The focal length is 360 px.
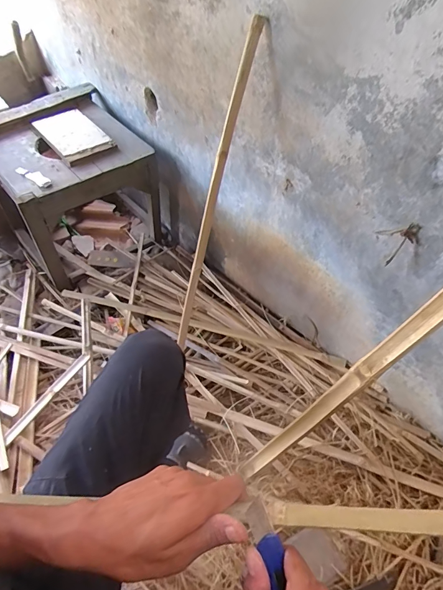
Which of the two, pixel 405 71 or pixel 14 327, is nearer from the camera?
pixel 405 71

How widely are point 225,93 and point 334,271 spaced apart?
0.486 metres

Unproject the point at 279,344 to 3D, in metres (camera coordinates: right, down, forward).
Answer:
(0.165, 0.143, 1.048)

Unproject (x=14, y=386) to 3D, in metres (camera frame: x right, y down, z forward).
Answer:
(-0.563, 0.248, 0.956)

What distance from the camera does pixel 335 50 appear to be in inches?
22.89

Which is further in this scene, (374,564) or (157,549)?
(374,564)

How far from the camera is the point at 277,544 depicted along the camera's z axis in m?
0.289

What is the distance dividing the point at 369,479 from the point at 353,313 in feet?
1.299

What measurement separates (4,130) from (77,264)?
446mm

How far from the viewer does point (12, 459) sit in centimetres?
84.7

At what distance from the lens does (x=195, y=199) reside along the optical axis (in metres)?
1.117

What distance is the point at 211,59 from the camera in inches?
31.03

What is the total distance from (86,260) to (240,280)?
55.8cm

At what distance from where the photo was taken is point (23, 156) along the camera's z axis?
3.191 ft

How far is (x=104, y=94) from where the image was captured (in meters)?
1.124

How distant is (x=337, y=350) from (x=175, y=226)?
71.3 centimetres

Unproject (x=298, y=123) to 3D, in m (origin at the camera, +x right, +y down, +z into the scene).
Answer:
(0.152, -0.339, 0.711)

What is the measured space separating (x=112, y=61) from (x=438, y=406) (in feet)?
4.156

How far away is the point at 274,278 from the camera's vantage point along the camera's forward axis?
1.061 meters

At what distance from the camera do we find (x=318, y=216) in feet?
2.674

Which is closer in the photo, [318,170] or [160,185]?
[318,170]

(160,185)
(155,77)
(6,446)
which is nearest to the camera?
(6,446)

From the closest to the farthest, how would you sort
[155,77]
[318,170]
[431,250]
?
[431,250], [318,170], [155,77]
